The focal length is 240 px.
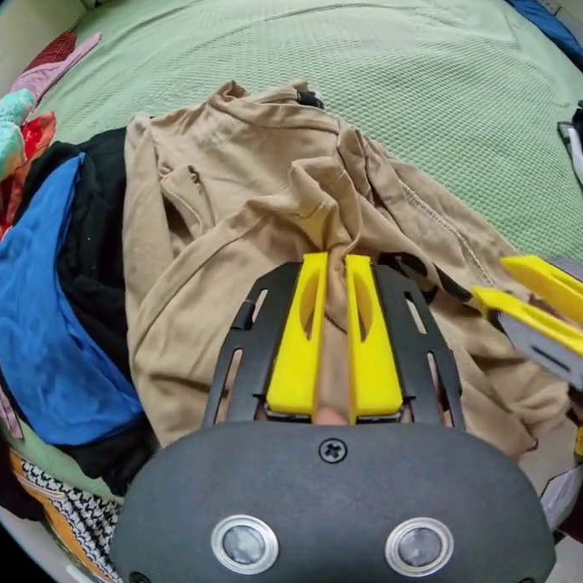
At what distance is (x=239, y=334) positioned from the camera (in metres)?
0.087

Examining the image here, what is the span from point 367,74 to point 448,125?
0.365ft

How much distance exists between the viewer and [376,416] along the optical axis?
0.205ft

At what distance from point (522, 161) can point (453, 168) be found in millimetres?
115

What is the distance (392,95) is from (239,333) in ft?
0.929

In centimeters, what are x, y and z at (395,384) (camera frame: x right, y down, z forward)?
(3.1, 3.0, 6.7)

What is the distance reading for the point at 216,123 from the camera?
0.195 m

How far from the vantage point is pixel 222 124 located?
191mm

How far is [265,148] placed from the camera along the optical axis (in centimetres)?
18.5

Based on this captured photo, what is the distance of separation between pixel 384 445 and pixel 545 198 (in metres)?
0.332

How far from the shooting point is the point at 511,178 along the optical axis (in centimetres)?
17.0

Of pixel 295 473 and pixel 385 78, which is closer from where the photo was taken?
pixel 295 473

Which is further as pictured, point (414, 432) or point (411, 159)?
point (411, 159)

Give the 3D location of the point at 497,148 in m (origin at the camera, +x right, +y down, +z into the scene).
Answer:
(0.234, -0.166, 0.174)

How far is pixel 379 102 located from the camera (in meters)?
0.190

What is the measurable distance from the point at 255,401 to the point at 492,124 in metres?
0.364

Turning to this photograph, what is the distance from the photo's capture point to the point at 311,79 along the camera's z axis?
19.8 cm

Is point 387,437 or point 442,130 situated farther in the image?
point 442,130

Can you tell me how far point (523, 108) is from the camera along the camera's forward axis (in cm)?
16.5

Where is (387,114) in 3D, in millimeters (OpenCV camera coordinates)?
(93, -185, 190)
